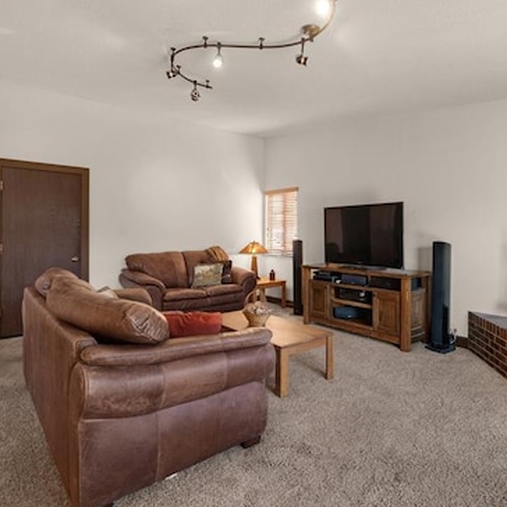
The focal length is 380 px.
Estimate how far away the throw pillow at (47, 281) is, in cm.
242.4
